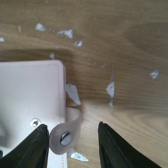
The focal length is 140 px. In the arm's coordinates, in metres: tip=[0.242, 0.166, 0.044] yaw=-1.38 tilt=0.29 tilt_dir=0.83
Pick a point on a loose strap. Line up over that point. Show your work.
Loose strap: at (69, 127)
Spot straight below the gripper: (73, 131)
Gap right in the image ≈ -0.003 m
Gap up in the image ≈ 0.004 m
Image right, in the arm's axes = (cos(yaw), sin(yaw)) = (cos(-1.38), sin(-1.38)) = (0.190, -0.982)
Image up, in the arm's axes = (-sin(yaw), cos(yaw)) = (0.982, 0.190)
Move = gap right × image right + gap up × image up = -0.003 × (0.190, -0.982) + 0.004 × (0.982, 0.190) = (0.003, 0.004) m
Goal = tip + move = (0.242, 0.166) + (0.003, 0.004) = (0.245, 0.170) m
Distance to move = √(0.003² + 0.004²) = 0.005 m
Lined up before the move (within 0.02 m)? 0.005 < 0.02, so yes
